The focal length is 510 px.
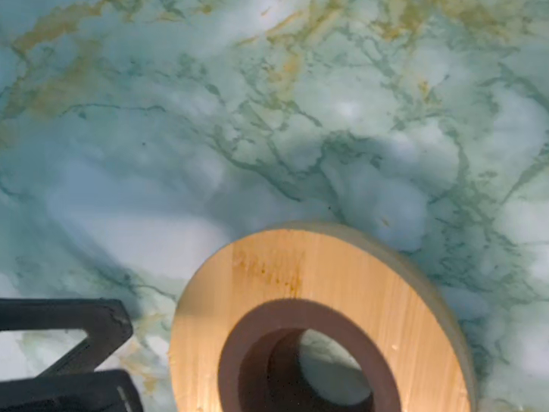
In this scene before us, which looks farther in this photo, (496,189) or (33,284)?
(33,284)

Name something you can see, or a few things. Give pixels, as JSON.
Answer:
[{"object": "ring", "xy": [318, 269]}]

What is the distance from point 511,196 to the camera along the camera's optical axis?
134 millimetres

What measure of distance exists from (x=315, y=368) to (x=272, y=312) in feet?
0.13

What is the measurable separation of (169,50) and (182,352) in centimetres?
9.4

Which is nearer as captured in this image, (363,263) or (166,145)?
(363,263)

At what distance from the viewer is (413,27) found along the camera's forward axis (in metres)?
0.14

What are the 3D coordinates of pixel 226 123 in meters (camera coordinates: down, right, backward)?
(-0.025, -0.014, -0.178)

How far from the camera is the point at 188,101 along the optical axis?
0.604ft

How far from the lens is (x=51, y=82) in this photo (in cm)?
21.4

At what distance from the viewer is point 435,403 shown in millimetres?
128

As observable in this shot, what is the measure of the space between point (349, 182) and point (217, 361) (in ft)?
0.22

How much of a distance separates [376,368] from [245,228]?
0.226 feet

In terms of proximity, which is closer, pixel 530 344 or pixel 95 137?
pixel 530 344

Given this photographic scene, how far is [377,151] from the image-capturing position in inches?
6.01

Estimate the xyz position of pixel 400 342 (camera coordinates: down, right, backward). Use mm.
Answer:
(35, 35, -130)

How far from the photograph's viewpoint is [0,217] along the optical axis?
0.795 ft

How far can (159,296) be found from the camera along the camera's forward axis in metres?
0.21
